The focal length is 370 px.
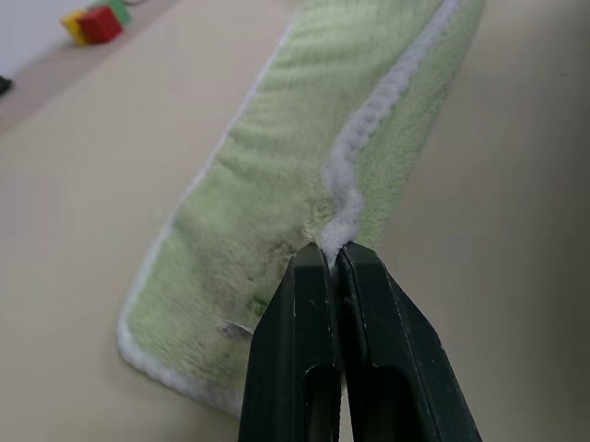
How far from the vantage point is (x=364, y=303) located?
0.220ft

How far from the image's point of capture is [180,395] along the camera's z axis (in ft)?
0.47

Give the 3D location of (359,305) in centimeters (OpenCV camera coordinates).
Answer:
(1.2, 1.6, 6.7)

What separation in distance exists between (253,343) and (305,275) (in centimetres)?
1.7

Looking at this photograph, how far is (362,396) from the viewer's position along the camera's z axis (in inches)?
2.42

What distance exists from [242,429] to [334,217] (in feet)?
0.18

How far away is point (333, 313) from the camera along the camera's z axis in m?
0.07

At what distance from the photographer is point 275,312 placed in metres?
0.07

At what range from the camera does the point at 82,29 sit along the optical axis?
1.766 ft

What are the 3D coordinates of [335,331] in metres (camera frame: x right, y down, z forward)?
(0.007, 0.019, 0.062)

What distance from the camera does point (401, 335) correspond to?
63 mm

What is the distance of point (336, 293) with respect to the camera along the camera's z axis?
0.258 feet

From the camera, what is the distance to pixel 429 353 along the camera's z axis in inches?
2.42

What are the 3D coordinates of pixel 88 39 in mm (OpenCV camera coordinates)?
(-317, -283, 550)
